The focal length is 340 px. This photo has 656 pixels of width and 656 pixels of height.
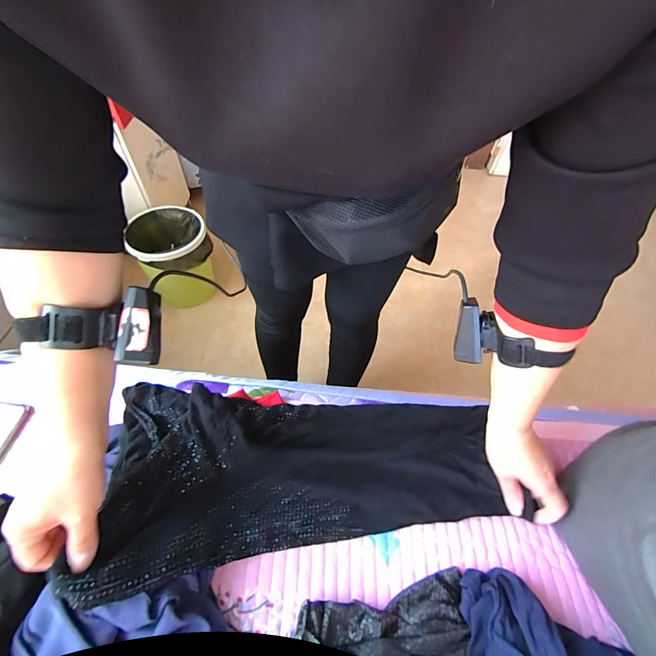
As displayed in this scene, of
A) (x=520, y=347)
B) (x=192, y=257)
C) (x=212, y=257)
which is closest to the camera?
(x=520, y=347)

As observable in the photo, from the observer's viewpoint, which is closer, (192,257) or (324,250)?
(324,250)

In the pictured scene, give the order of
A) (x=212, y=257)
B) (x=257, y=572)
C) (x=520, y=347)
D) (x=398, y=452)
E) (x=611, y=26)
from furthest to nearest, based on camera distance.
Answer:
(x=212, y=257), (x=398, y=452), (x=257, y=572), (x=520, y=347), (x=611, y=26)

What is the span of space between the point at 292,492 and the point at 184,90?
0.403 meters

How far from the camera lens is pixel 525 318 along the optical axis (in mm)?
320

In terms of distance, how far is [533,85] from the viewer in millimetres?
155

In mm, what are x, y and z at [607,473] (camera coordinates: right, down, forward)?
(307, 160, 377)

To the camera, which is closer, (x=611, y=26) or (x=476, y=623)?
(x=611, y=26)

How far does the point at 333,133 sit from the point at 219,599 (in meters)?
0.461

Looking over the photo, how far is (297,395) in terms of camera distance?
0.525 metres

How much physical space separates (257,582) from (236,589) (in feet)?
0.075

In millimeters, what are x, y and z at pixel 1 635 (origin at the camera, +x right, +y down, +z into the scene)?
(-294, 277, 309)

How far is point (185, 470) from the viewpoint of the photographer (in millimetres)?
407

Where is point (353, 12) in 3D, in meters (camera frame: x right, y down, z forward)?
(0.010, -0.128, 0.139)

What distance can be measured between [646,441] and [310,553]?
1.294ft

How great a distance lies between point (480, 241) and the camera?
1.379 m

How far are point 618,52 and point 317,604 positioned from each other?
0.478m

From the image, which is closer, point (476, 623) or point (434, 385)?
point (476, 623)

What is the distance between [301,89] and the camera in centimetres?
17.6

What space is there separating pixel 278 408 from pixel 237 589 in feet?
0.683

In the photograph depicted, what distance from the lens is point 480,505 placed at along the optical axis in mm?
429

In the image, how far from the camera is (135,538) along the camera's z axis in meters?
0.335

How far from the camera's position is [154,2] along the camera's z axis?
0.147 m
